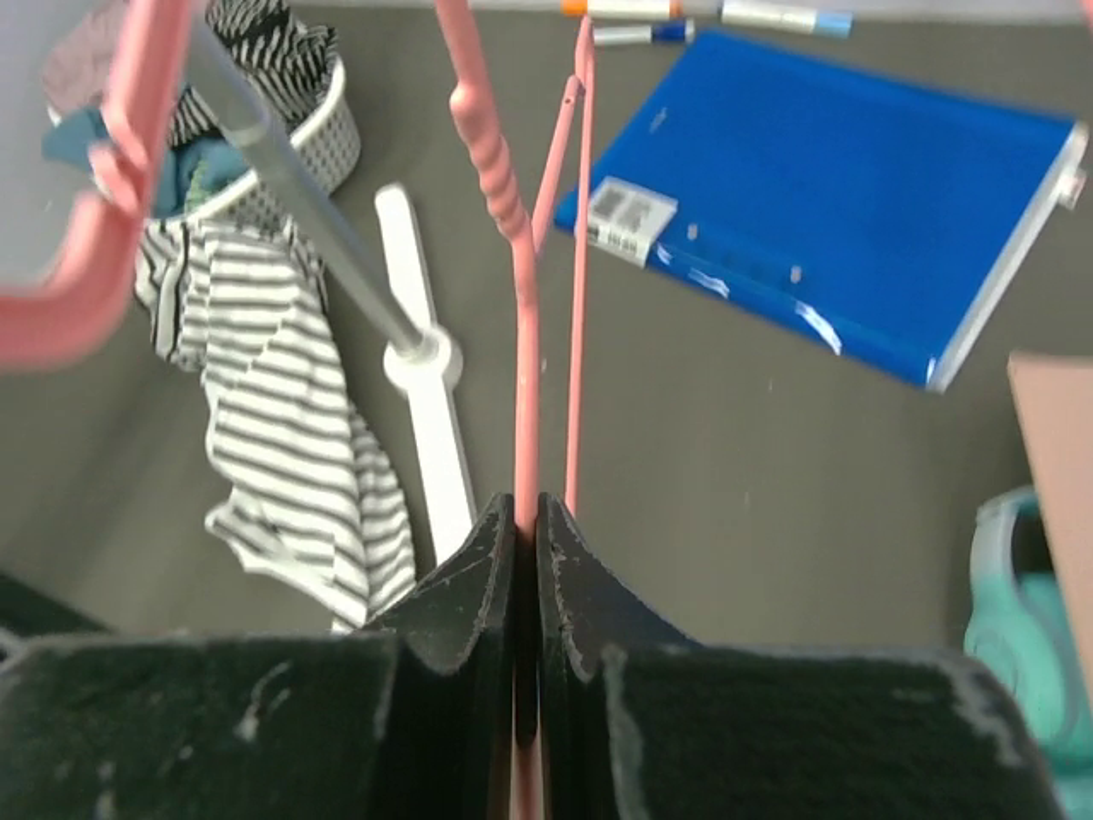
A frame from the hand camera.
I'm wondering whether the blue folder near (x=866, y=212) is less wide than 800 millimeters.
Yes.
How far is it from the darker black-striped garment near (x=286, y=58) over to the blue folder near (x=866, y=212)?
0.506 meters.
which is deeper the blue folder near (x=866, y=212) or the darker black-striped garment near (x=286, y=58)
The darker black-striped garment.
